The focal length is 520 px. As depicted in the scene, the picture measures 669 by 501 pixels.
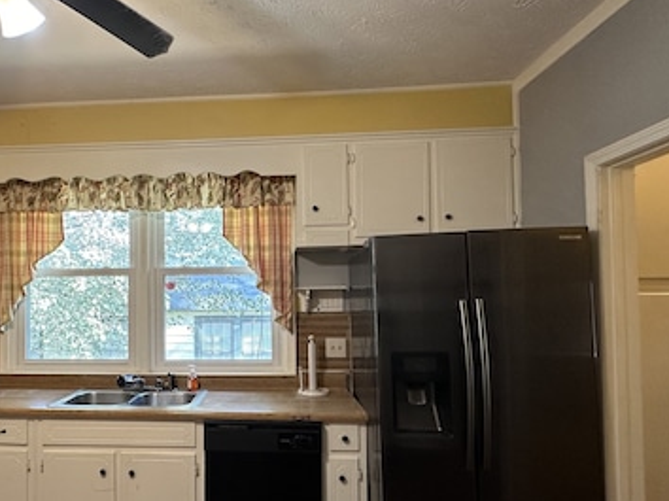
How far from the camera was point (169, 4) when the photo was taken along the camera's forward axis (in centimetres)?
202

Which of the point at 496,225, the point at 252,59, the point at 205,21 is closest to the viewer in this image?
the point at 205,21

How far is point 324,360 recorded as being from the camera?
315 centimetres

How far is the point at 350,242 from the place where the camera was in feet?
9.67

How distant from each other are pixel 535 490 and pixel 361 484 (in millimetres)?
743

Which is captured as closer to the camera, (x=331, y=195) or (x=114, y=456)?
(x=114, y=456)

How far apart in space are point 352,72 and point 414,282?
119 centimetres

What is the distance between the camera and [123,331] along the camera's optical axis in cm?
306

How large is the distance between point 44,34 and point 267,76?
43.7 inches

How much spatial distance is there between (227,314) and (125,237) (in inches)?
32.5

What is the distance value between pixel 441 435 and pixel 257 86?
6.53 feet

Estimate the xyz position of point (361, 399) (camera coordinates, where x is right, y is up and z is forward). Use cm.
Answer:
(12, -78, 274)

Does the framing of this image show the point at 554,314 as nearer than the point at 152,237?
Yes

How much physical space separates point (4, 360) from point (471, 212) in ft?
9.64

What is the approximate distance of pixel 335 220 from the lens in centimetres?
296

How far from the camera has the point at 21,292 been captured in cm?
289

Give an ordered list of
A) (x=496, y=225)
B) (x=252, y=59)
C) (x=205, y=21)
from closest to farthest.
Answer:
(x=205, y=21), (x=252, y=59), (x=496, y=225)

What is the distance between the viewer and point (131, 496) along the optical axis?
2402 mm

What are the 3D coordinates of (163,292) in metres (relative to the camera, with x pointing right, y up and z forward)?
(-1.09, -0.26, 3.12)

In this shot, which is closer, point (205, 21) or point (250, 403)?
point (205, 21)

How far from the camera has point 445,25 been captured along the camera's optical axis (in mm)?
2432

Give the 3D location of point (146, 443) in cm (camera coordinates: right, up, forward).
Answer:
(-96, -98, 244)

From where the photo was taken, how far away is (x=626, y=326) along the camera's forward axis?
2.44 metres
